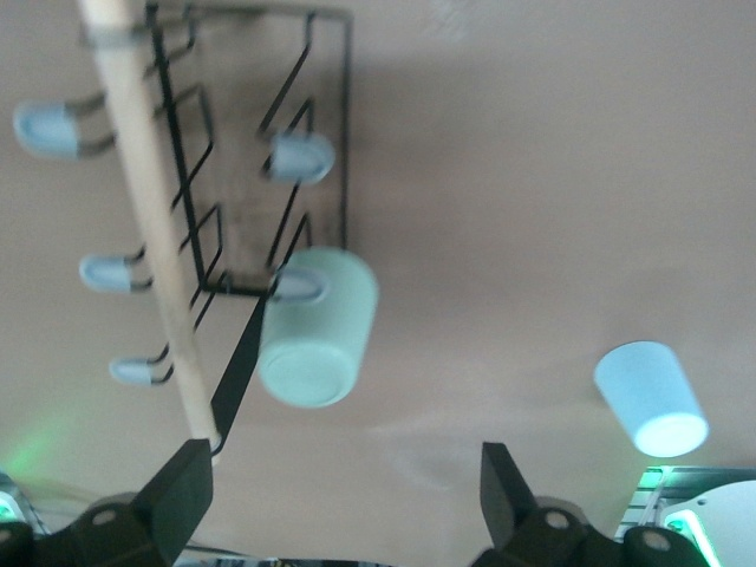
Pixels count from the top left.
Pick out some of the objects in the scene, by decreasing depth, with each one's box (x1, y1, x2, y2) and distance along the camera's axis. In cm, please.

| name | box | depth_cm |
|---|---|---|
| light blue cup | [594, 341, 709, 457] | 40.2 |
| black metal cup rack | [85, 2, 352, 454] | 30.4 |
| light blue cup | [258, 247, 378, 408] | 26.4 |
| light blue cup | [268, 131, 335, 184] | 19.7 |
| light blue cup | [13, 102, 79, 159] | 19.0 |

